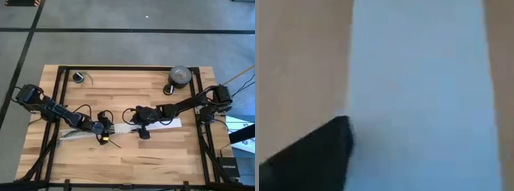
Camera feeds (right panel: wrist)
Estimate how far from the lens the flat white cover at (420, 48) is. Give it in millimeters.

Approx. 122 mm.

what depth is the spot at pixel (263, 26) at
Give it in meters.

Approx. 0.198 m.

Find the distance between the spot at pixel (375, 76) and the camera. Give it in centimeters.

Approx. 11.9 cm.

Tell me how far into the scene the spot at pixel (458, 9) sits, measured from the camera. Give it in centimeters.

Approx. 12.8 cm.

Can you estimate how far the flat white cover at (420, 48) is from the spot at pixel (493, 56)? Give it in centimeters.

Approx. 6.9 cm.

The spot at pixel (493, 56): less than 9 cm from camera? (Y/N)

N.

